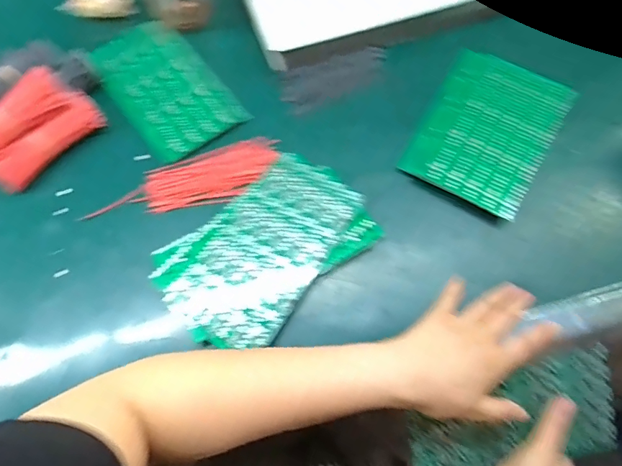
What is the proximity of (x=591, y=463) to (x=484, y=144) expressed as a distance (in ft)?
2.827

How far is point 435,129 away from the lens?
1.612 feet

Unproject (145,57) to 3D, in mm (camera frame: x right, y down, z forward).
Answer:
(-195, -208, 531)

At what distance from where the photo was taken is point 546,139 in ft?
1.571

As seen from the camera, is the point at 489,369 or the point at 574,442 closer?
the point at 489,369

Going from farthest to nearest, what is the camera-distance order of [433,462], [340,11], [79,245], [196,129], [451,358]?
[340,11] > [196,129] > [79,245] > [433,462] > [451,358]

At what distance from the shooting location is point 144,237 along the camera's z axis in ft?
1.467

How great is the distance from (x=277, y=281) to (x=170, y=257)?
10.5 centimetres

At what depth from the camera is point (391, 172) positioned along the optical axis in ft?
1.596

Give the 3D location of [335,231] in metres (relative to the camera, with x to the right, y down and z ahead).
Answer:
(0.023, -0.002, 0.437)

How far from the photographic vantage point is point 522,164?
46.8 centimetres

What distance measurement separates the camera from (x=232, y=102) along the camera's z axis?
1.683 ft

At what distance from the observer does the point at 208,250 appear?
1.408 feet

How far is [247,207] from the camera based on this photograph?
44.6 cm

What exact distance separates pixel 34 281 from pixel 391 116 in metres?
0.407

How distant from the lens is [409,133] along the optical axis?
0.494 m

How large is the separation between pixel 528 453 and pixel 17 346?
46.2cm

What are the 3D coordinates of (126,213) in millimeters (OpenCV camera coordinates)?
(-190, -20, 462)

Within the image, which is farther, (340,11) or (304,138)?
(340,11)

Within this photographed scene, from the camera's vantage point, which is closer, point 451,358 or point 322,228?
point 451,358

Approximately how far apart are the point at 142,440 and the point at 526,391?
314 mm

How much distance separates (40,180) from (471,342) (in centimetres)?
45.4

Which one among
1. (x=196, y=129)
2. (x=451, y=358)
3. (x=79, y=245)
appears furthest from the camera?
(x=196, y=129)
